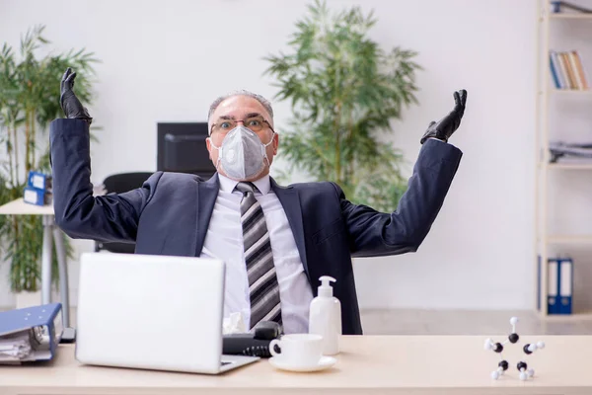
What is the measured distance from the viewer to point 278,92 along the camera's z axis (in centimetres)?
544

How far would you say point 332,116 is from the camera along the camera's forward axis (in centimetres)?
541

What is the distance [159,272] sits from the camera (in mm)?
1520

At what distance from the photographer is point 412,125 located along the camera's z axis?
564cm

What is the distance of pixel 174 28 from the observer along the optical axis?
220 inches

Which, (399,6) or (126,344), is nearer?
(126,344)

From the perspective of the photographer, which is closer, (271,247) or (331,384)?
(331,384)

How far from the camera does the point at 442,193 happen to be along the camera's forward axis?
7.31ft

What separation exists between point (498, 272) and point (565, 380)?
4.32 m

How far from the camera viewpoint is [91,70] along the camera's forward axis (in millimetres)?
5375

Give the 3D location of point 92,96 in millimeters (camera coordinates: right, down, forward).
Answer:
(-1320, -655, 5531)

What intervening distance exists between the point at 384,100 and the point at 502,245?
4.21ft

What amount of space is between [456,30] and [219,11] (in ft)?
5.10

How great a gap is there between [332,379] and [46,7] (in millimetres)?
4647

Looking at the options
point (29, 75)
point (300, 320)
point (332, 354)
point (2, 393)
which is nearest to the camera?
point (2, 393)

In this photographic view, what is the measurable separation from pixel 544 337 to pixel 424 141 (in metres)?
0.61

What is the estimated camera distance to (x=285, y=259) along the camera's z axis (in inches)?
92.0

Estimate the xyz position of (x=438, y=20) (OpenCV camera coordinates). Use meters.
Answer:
(0.93, -1.16, 5.58)

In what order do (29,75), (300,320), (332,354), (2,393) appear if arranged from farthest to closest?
(29,75)
(300,320)
(332,354)
(2,393)

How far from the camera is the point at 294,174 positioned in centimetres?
565

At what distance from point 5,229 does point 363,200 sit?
229cm

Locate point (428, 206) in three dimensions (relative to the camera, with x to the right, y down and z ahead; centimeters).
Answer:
(35, 2, 223)
